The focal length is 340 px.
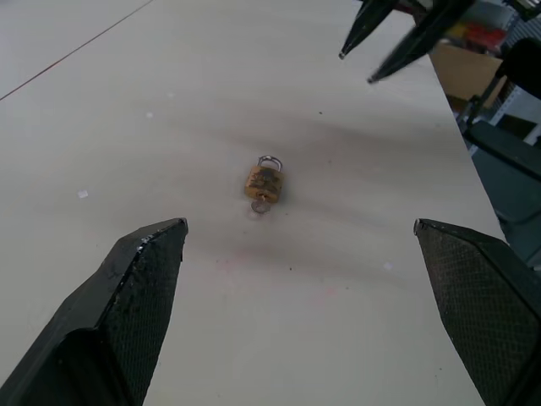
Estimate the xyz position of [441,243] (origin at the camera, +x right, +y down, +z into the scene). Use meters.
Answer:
(0.046, 0.010, 0.088)

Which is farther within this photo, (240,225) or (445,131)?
(445,131)

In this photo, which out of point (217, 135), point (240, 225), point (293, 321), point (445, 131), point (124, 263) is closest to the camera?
point (124, 263)

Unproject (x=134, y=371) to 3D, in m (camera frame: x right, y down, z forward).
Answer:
(-0.027, 0.033, 0.066)

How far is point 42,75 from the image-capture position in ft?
0.860

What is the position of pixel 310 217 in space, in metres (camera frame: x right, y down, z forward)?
(0.025, 0.008, 0.210)

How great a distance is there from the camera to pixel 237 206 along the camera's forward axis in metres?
0.205

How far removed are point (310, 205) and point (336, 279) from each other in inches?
2.13

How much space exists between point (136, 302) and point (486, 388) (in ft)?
0.245

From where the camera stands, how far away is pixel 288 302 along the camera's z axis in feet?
0.550

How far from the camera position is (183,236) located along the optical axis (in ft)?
0.321

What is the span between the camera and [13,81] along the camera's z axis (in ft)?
0.821

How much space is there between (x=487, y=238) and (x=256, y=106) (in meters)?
0.237

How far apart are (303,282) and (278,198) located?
57mm

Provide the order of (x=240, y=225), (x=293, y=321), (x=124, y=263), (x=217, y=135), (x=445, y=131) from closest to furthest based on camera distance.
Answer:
1. (x=124, y=263)
2. (x=293, y=321)
3. (x=240, y=225)
4. (x=217, y=135)
5. (x=445, y=131)

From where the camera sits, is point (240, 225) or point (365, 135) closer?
point (240, 225)

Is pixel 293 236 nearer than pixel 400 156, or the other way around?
pixel 293 236

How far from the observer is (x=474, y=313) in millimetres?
73

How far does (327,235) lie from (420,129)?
0.181 m

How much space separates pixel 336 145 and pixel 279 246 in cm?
11.7

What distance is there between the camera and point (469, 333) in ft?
0.245

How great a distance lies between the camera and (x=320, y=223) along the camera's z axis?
208mm

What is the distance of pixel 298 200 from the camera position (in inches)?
8.58
